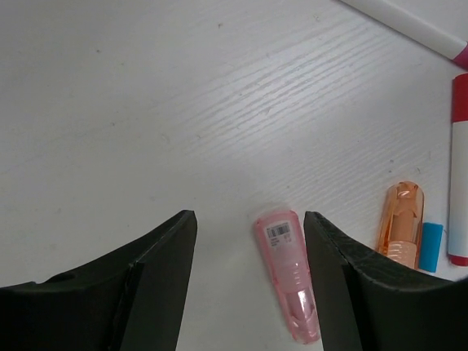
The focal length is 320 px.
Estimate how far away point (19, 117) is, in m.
0.193
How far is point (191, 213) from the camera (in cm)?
14.4
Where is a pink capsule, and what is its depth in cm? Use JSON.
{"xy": [288, 277], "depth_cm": 19.4}
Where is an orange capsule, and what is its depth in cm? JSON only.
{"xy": [399, 219], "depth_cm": 19.7}
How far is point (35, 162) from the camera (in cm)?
19.4
